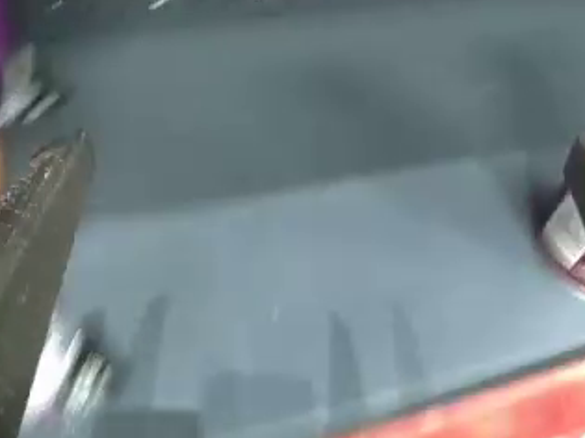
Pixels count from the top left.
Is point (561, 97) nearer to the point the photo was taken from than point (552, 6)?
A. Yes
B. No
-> A.
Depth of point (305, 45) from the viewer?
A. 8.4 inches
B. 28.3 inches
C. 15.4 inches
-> C.
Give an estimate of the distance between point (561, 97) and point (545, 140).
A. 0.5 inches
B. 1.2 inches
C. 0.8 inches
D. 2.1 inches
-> D.
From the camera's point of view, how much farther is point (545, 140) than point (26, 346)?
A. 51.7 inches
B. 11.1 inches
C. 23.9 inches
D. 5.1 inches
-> B.
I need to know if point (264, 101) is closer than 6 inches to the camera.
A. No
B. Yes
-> A.
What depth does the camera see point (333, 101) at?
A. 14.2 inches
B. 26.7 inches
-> A.
